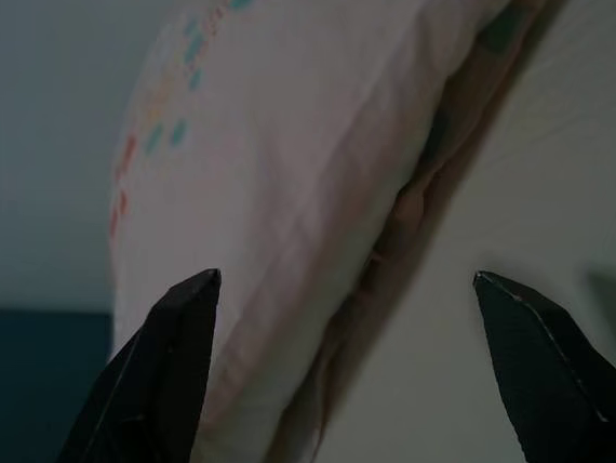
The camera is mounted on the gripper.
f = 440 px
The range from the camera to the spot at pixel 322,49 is one hundred ninety-one millimetres.
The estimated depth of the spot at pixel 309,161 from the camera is one hundred ninety-one millimetres.
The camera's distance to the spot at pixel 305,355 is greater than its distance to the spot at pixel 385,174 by forty-four millimetres.
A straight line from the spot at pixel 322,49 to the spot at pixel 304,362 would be one hundred sixty-five millimetres long.
